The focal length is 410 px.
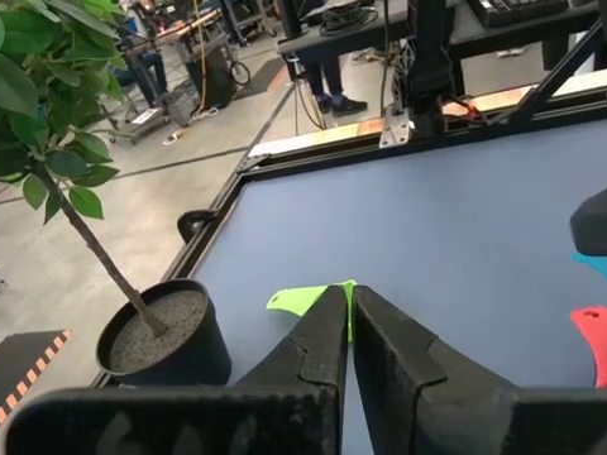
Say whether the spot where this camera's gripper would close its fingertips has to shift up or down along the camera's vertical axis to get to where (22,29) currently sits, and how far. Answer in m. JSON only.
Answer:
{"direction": "up", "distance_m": 0.138}

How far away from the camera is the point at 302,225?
2.186ft

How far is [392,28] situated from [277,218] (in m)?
0.66

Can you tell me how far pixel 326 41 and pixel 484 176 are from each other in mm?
716

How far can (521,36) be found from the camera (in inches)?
39.66

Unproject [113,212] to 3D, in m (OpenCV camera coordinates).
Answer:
(-1.795, -0.136, 3.890)

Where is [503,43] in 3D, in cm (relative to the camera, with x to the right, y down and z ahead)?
(51.0, -46.8, 102.9)

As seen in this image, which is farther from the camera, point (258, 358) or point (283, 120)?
point (283, 120)

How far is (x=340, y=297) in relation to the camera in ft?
0.32

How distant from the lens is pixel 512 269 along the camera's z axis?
0.45 metres

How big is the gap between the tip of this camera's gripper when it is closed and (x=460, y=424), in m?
0.07

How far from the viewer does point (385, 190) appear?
2.196 ft

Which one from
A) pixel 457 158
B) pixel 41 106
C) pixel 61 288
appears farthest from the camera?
pixel 61 288

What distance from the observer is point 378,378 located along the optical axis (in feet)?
0.25

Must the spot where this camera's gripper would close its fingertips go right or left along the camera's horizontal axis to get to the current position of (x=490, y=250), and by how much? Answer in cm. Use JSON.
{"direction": "right", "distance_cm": 21.1}

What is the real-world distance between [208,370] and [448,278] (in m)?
0.28

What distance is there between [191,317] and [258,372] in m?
0.39

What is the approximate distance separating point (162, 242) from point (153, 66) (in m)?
3.94

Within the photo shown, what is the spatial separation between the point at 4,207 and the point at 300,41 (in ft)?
18.05

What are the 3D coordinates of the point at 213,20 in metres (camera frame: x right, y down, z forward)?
(-1.292, -2.957, 5.889)

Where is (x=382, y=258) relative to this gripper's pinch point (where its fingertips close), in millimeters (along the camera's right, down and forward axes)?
(92, 21, 429)

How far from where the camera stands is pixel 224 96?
5.78m

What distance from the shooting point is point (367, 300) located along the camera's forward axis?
9.3cm

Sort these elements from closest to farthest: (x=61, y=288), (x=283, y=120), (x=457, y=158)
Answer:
1. (x=457, y=158)
2. (x=61, y=288)
3. (x=283, y=120)

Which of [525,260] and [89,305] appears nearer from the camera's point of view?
[525,260]

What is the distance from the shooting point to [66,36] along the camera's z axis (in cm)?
26.5
